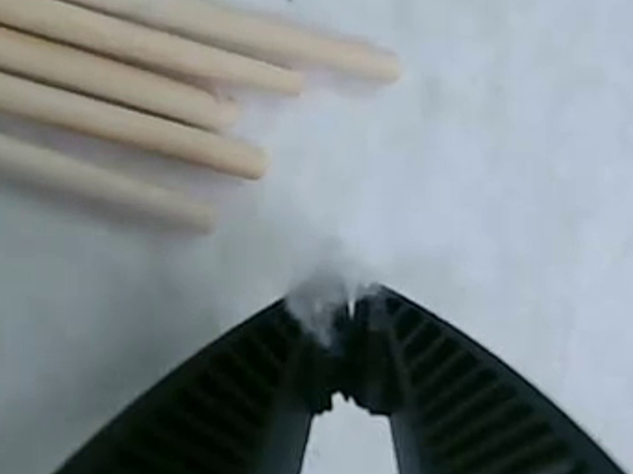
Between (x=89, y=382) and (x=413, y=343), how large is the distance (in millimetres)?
53

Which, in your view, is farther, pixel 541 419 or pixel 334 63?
pixel 334 63

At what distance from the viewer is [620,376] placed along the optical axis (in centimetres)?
15.2

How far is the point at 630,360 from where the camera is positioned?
0.15 metres

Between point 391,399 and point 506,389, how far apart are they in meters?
0.01

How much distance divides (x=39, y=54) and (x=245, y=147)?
0.03 m

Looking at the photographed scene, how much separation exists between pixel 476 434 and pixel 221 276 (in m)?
0.06

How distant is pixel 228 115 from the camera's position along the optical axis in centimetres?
13.6

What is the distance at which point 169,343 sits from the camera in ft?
0.45

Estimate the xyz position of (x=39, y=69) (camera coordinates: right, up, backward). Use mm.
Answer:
(-42, 26, -130)

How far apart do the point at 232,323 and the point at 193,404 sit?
0.03m

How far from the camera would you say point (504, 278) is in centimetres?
14.7

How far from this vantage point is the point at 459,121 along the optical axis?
146mm

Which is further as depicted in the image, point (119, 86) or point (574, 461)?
point (119, 86)

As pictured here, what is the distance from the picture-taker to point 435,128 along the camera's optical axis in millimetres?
145

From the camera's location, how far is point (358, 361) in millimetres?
123

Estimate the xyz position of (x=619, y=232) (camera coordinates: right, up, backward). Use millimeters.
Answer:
(56, 1, -152)

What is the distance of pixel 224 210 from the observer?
0.452 ft

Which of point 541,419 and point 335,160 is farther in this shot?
point 335,160

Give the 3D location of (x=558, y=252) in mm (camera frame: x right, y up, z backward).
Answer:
(44, -3, -150)

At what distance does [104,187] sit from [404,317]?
0.165ft
